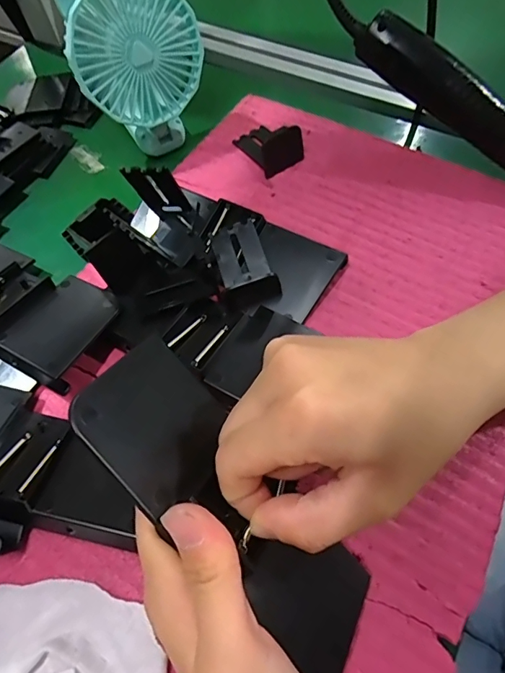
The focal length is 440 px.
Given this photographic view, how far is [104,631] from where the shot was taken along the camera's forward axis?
0.751 ft

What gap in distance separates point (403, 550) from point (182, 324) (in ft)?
0.613

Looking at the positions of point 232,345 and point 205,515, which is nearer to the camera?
point 205,515

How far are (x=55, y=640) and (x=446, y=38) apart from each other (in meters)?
1.542

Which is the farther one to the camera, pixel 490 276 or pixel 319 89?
pixel 319 89

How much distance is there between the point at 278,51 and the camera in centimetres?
45.5

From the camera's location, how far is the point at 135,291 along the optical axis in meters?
0.300

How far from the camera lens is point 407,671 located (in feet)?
0.709

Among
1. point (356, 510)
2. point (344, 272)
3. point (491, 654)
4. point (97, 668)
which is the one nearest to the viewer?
point (356, 510)

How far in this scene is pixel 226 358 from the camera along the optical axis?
0.283 metres

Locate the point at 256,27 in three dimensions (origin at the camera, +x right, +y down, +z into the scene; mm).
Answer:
(11, -870, 1241)

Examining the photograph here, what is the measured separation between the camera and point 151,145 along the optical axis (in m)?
0.388

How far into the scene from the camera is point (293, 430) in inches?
5.98

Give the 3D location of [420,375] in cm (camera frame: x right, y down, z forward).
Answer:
(6.8, 1.6, 17.9)

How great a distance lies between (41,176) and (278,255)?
237mm

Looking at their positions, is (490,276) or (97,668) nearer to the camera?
(97,668)

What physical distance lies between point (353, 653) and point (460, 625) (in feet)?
0.183

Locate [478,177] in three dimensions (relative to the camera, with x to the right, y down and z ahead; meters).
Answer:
(0.182, -0.128, 0.356)

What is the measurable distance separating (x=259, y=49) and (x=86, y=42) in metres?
0.214

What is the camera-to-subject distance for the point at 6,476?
24.2 cm

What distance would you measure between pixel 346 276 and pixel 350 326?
4.4cm

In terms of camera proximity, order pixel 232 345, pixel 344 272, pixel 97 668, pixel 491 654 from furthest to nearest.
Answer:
pixel 491 654 > pixel 344 272 > pixel 232 345 > pixel 97 668

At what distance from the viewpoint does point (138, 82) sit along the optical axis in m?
0.340
